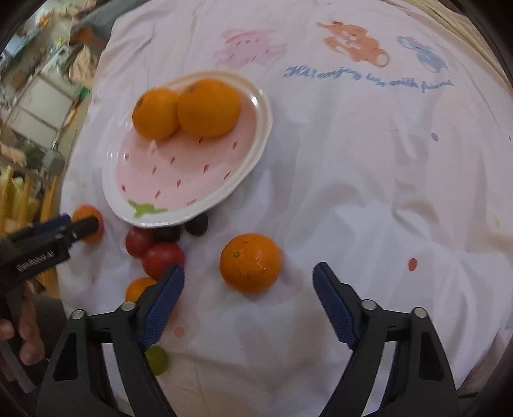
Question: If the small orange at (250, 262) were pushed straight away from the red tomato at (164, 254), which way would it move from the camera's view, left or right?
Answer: right

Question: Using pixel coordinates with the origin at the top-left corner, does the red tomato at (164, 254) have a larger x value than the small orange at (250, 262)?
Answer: no

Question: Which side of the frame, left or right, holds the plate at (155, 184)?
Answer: left

